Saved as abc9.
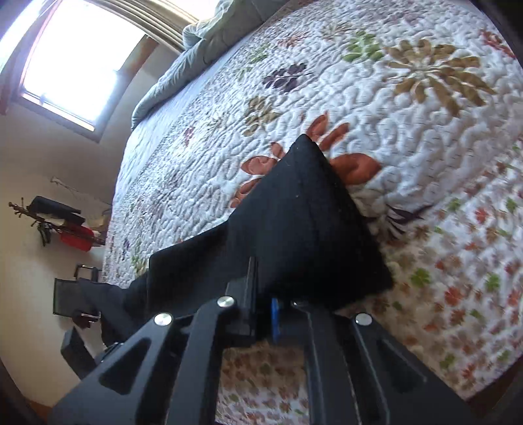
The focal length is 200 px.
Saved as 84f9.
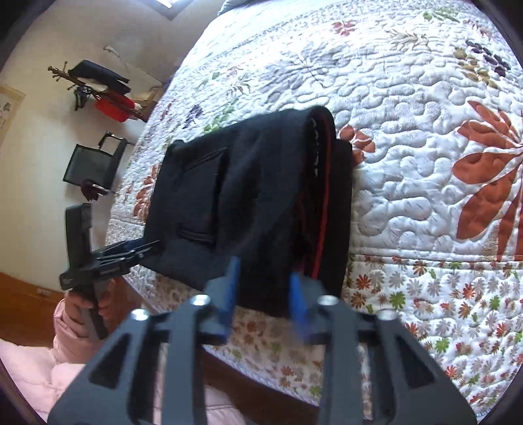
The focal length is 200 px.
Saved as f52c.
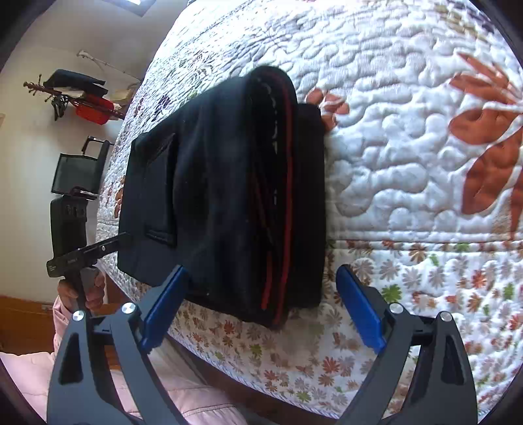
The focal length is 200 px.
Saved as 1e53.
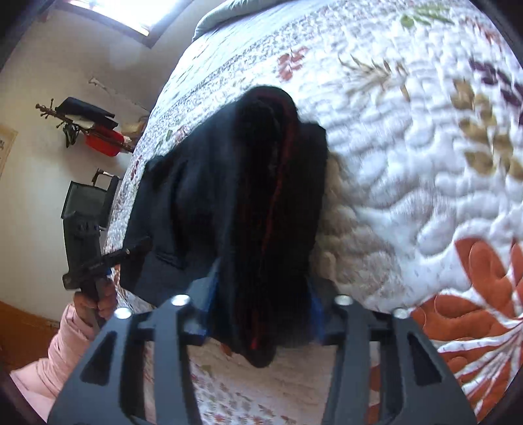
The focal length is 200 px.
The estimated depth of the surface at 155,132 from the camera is 60.1 centimetres.
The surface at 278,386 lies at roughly 11.4 centimetres from the camera.
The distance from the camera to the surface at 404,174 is 9.9 centimetres.
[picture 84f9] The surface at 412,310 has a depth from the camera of 11.0 centimetres.
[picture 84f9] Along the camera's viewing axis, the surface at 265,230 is 14.0 centimetres out.
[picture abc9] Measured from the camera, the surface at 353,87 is 16.0 centimetres away.
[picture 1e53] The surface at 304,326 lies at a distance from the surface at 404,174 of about 11.2 centimetres.
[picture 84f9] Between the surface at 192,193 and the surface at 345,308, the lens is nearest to the surface at 345,308.
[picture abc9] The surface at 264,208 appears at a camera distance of 16.7 centimetres.
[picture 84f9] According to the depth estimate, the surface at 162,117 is 57.1 centimetres from the camera.
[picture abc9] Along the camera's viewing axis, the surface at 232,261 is 18.2 centimetres out.
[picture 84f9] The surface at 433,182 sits 11.9 centimetres from the camera.
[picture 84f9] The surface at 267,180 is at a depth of 14.4 centimetres.
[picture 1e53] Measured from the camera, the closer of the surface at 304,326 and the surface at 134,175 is the surface at 304,326.
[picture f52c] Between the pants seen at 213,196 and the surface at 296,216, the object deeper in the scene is the surface at 296,216.
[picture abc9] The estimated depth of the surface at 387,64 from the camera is 13.8 centimetres.
